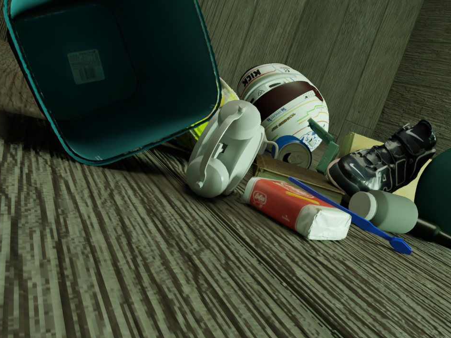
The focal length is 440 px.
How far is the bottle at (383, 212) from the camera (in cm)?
66.7
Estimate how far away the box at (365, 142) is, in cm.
100.4
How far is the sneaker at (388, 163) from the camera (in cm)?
77.0
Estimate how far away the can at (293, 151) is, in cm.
96.2
